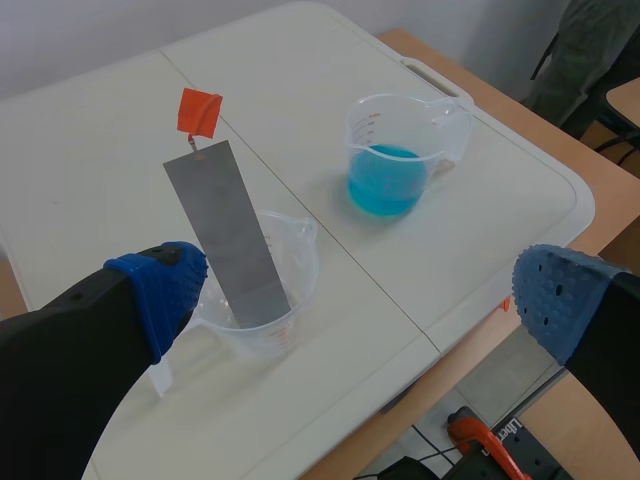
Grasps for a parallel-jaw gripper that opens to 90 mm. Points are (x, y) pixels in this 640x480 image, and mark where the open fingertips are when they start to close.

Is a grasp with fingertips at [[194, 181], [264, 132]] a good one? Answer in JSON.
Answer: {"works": false, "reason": "slips"}

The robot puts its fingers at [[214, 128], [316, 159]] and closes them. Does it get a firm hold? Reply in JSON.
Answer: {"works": false, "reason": "finger_hits_object"}

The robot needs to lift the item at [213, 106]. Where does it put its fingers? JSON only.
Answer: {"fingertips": [[149, 150], [260, 128]]}

